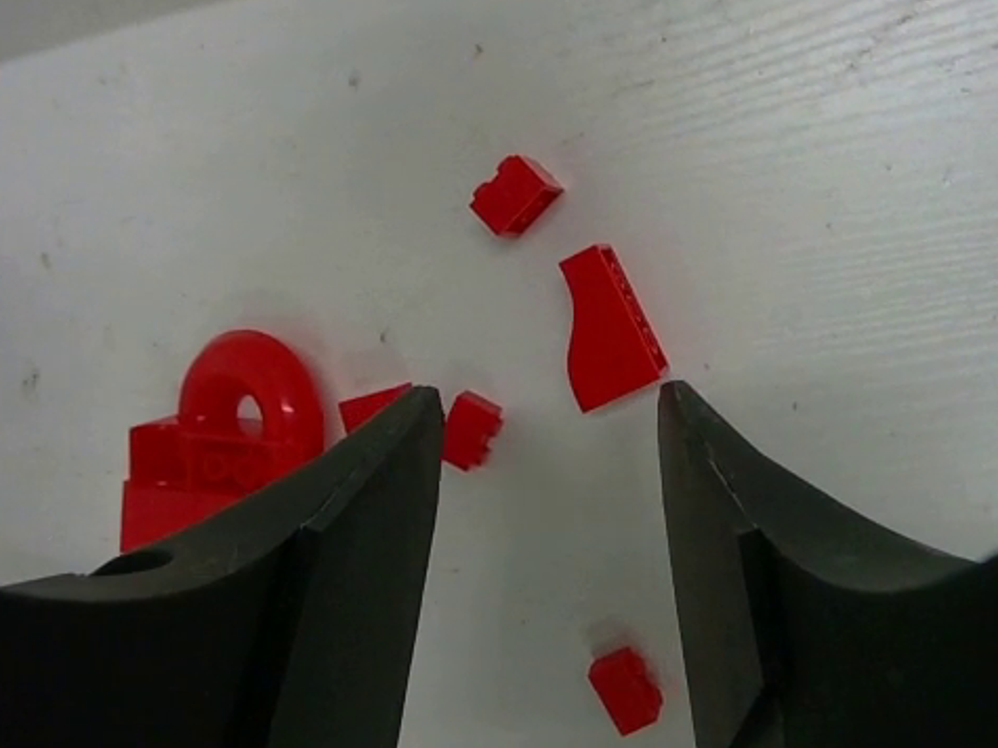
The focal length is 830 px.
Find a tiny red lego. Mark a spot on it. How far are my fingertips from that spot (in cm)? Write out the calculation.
Where the fingertips would meet: at (548, 401), depth: about 14.9 cm
Tiny red lego: at (622, 681), depth: about 19.1 cm
Ahead = object depth - fingertip depth = 19.1 - 14.9 = 4.2 cm
Right of the fingertips: about 1.6 cm
Down from the fingertips: about 7.0 cm
Straight-line distance = sqrt(ahead^2 + right^2 + down^2) = sqrt(4.2^2 + 1.6^2 + 7.0^2) = 8.3 cm
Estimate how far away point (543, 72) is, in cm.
19.3
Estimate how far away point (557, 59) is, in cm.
19.2
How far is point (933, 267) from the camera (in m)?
0.176
